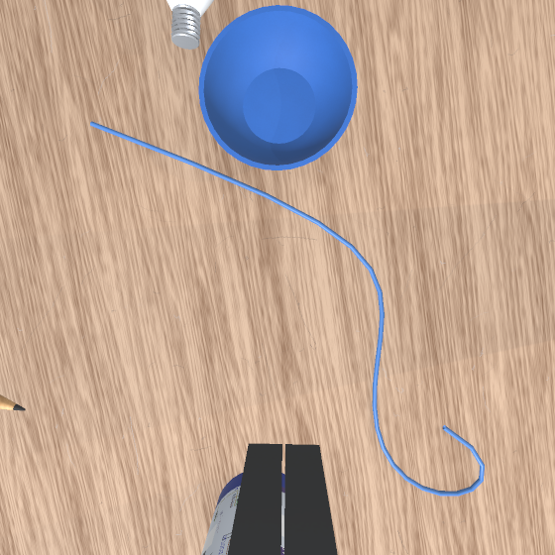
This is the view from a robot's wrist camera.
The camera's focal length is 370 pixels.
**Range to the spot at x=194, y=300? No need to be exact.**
10 in

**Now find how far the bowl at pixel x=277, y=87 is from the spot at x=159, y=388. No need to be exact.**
9 in

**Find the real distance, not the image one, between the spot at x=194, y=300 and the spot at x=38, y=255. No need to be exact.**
4 in

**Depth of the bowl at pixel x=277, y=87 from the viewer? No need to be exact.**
9 in

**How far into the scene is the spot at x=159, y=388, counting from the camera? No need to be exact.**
10 in

